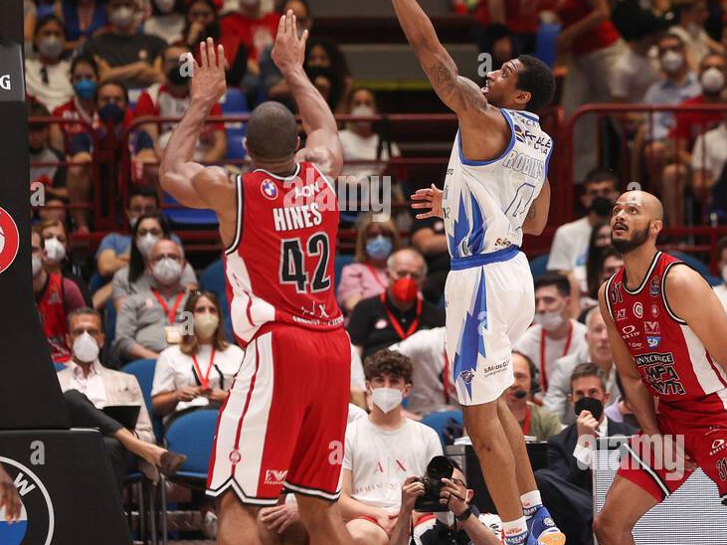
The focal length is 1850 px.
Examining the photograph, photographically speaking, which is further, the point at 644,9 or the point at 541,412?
the point at 644,9

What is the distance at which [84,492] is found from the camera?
26.7 feet

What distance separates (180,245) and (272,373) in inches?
153

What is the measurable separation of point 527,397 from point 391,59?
5.82 metres

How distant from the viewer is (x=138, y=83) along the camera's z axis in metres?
13.2

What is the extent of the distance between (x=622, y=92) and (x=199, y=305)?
4601 millimetres

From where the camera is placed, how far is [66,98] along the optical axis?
13.2 m

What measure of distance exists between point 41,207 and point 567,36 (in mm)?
4415

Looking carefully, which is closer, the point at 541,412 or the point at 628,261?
the point at 628,261

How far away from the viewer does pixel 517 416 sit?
10.3m

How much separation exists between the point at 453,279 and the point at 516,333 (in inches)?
14.8

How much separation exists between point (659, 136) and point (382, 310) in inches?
123

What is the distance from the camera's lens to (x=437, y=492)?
8.53m

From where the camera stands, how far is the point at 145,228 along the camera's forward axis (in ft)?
38.3

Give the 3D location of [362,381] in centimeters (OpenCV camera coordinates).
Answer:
(-1, 63, 1079)

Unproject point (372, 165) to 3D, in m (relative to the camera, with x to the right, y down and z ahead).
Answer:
(0.06, -0.74, 12.87)

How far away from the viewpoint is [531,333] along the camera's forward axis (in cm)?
1128

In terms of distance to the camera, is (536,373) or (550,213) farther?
(550,213)

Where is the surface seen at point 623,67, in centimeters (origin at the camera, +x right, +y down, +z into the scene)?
(196, -155, 1400)

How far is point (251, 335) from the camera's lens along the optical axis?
25.9 feet

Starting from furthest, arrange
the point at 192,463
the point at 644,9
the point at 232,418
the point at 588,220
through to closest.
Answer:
the point at 644,9, the point at 588,220, the point at 192,463, the point at 232,418

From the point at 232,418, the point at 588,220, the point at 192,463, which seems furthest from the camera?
the point at 588,220

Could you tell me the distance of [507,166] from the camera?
828 centimetres
